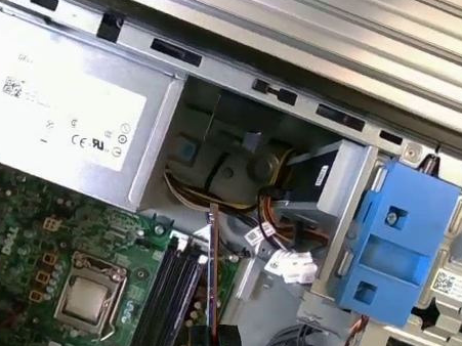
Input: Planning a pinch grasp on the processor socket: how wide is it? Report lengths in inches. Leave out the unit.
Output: 2.0
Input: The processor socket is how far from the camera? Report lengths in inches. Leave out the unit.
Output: 14.4
